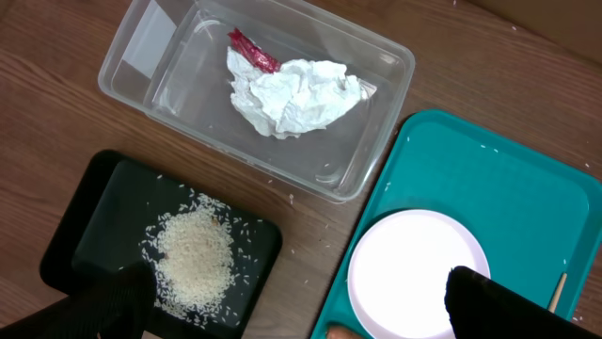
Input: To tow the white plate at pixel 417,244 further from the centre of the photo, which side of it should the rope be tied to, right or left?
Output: right
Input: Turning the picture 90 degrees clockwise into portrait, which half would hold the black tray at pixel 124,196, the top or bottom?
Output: top
